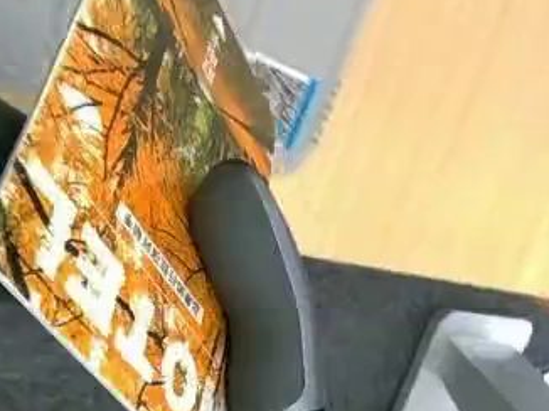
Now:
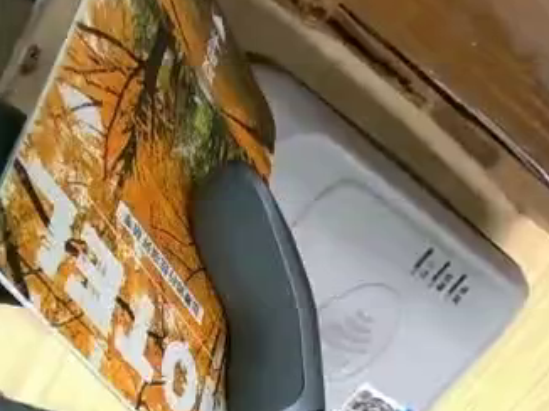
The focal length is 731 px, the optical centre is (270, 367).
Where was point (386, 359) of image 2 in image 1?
[263, 18]
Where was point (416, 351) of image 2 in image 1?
[292, 2]
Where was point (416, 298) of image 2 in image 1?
out of view
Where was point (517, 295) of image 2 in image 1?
out of view
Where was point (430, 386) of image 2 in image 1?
[323, 49]
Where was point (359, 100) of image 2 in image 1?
out of view
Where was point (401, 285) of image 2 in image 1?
out of view
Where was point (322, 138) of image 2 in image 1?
out of view
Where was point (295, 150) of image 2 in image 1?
out of view
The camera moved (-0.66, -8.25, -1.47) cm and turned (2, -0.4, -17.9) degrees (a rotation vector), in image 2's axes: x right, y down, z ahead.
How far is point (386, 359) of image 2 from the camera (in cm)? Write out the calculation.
Match in image 1: (263, 18)
Lens distortion: small
Corrected for the turn = (263, 18) rotated by (-2, 0.4, 17.9) degrees = (370, 64)
Shift in y = 64 − 359 = -295 px
Pixels from centre = 64 − 367 = -303 px
Depth = (focal length × move down − pixels from centre × move ahead) ÷ shift = (731 × (-8.25) − (-303) × (-1.47)) ÷ (-295) = (-6030.75 − 445.41) ÷ (-295) = -6476.16 ÷ (-295) = 22.0 cm
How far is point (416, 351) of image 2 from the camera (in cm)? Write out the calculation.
Match in image 1: (292, 2)
Lens distortion: small
Corrected for the turn = (292, 2) rotated by (-2, 0.4, 17.9) degrees = (402, 57)
Shift in y = 57 − 351 = -294 px
Pixels from centre = 57 − 367 = -310 px
Depth = (focal length × move down − pixels from centre × move ahead) ÷ shift = (731 × (-8.25) − (-310) × (-1.47)) ÷ (-294) = (-6030.75 − 455.7) ÷ (-294) = -6486.45 ÷ (-294) = 22.1 cm
